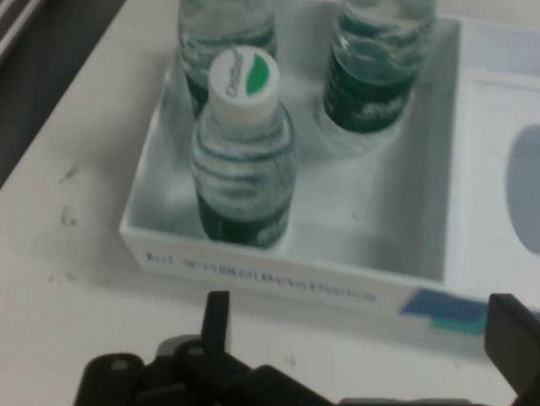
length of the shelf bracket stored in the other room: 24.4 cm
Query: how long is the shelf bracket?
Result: the shelf bracket is 24.4 cm long.
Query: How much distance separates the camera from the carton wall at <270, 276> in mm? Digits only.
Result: 365
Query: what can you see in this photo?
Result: there are three clear bottles with green labels in a white box on a pale tabletop, with black gripper parts at the bottom edge.
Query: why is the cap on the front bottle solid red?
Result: it's not, it's white with a green mark
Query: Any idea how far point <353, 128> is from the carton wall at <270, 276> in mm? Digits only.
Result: 124
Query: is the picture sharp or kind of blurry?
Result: kind of blurry and soft
